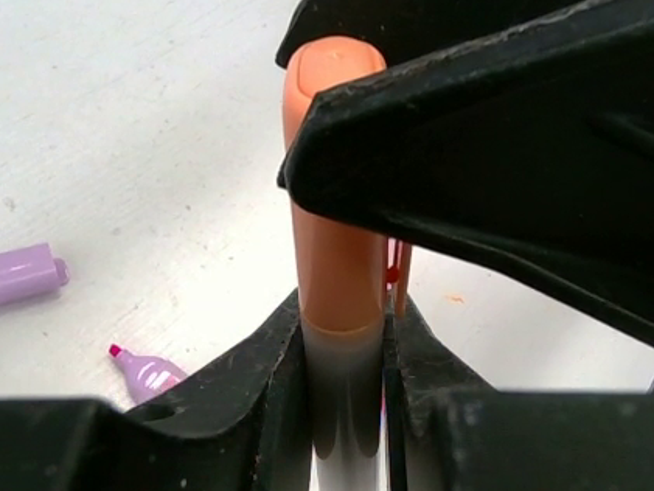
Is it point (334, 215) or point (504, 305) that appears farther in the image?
point (504, 305)

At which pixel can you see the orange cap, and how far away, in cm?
(339, 266), 9.5 cm

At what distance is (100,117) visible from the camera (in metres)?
0.362

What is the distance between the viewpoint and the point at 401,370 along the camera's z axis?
92 millimetres

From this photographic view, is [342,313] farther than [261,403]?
Yes

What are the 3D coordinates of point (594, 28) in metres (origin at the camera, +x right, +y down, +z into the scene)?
(0.027, -0.022, 0.058)

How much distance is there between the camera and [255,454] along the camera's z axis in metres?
0.067

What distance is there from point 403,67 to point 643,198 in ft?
0.110

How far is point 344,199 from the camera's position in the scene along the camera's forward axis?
0.244ft

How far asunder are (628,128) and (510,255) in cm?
2.3

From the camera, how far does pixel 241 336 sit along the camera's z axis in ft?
1.096

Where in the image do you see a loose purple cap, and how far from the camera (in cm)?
(11, 275), 29.7 cm

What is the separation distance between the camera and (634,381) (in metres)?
0.398

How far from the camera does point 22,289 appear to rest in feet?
0.979

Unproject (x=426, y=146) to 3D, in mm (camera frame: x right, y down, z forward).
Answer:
(11, -11, 68)

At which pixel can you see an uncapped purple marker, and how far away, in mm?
(154,372), 303 mm

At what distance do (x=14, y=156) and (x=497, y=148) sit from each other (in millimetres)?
330

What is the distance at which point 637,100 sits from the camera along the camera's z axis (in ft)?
0.204

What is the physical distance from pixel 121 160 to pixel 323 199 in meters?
0.306

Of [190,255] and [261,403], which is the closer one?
[261,403]
